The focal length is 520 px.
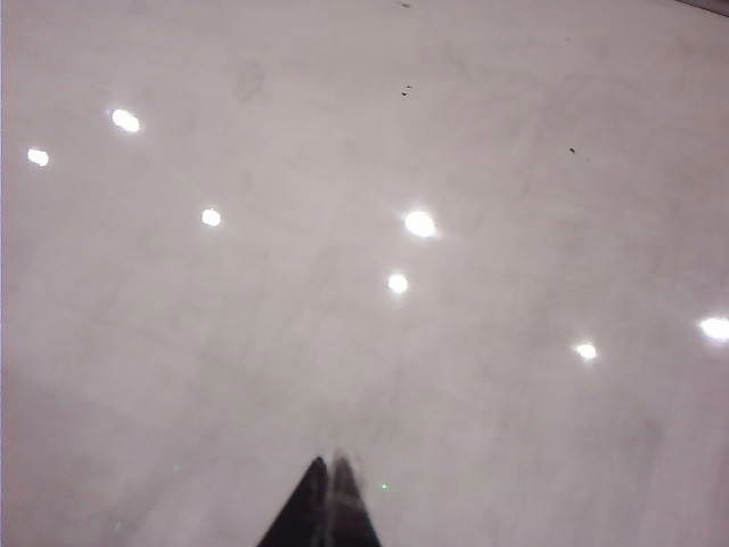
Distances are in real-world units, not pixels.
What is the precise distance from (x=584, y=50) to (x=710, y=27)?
105 millimetres

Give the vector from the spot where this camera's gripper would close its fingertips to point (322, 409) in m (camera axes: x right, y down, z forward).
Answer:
(-0.023, 0.054, 0.246)

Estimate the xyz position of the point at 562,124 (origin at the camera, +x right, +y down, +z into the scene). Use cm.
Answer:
(14.3, -11.0, 38.9)

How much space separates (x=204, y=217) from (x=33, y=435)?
180 millimetres

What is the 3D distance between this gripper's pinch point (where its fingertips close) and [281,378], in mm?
257

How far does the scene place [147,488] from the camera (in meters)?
0.331

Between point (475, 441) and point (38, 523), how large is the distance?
0.928 ft

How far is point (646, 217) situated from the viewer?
371mm

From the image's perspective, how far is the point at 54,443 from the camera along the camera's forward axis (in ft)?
1.103

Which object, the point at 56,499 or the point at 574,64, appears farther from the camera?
the point at 574,64

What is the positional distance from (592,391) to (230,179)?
0.290 metres

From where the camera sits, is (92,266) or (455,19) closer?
(92,266)

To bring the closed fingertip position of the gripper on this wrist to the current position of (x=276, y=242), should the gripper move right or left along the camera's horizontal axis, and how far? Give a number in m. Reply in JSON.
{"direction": "left", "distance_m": 0.058}

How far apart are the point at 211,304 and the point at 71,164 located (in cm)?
14.9

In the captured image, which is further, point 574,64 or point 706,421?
point 574,64

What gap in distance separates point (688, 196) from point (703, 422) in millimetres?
156

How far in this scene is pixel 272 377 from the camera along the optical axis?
34.6cm

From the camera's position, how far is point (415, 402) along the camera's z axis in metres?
0.343

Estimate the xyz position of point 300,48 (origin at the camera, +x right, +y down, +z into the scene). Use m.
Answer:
(-0.055, -0.173, 0.403)

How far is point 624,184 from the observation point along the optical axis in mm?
377

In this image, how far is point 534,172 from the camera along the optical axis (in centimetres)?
38.0

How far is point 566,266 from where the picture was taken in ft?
1.189

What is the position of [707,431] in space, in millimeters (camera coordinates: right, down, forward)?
(218, 104, 337)

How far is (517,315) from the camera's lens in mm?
354

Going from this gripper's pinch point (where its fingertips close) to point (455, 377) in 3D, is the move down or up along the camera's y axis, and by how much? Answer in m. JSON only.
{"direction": "down", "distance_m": 0.034}
